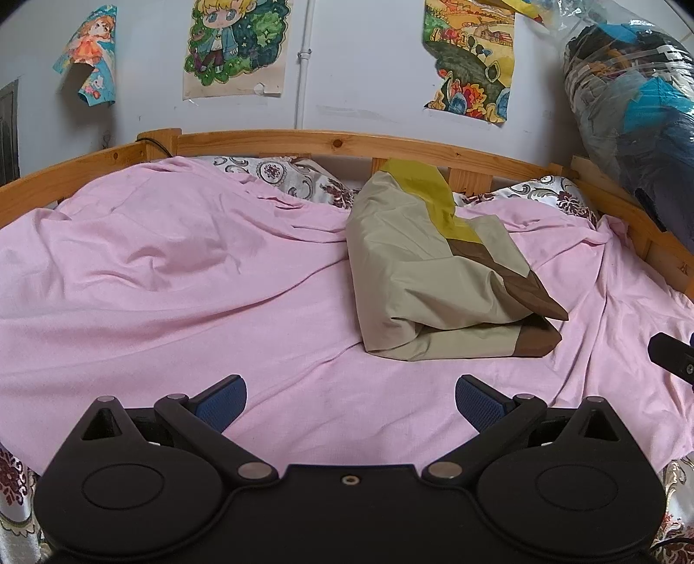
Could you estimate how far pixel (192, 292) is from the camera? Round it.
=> I'd estimate 0.33 m.
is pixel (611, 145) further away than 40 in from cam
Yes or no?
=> no
